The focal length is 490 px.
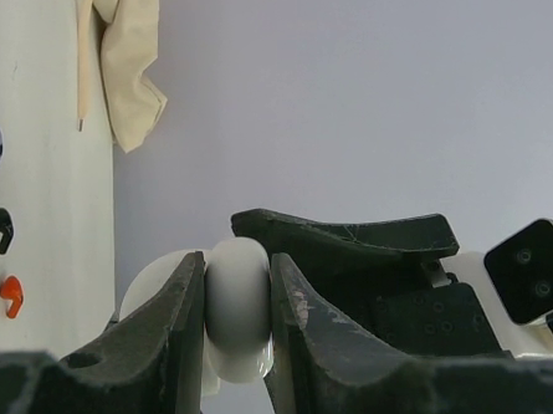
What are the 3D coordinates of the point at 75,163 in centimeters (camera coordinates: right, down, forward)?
(-21.2, -4.6, 49.7)

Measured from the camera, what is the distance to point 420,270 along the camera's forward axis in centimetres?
24.2

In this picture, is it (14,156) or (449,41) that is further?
(449,41)

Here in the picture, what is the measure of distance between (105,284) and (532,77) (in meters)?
0.758

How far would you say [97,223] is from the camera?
0.610m

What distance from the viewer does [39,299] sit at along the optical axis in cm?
39.1

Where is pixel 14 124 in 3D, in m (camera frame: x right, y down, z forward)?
(-0.188, -0.059, 0.334)

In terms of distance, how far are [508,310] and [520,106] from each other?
2.277 feet

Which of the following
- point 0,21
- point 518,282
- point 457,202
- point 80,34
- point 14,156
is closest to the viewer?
point 518,282

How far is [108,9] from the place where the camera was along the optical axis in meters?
0.551

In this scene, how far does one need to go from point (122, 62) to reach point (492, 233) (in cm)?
65.9

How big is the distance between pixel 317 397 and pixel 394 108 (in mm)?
784

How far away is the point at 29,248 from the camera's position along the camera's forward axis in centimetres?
36.6

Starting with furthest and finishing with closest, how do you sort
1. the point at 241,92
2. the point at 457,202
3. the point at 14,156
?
the point at 457,202 > the point at 241,92 > the point at 14,156

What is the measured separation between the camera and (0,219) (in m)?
0.296

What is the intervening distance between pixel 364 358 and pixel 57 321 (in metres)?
0.438

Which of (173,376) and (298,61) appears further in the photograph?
(298,61)

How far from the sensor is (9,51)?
1.057 feet

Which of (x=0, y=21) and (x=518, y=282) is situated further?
(x=0, y=21)

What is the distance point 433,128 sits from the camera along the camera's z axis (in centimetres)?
81.7

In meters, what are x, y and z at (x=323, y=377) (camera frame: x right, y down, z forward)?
(0.006, 0.022, 0.064)

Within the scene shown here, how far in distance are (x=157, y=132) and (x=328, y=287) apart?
1.955ft

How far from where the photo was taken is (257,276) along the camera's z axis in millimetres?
142
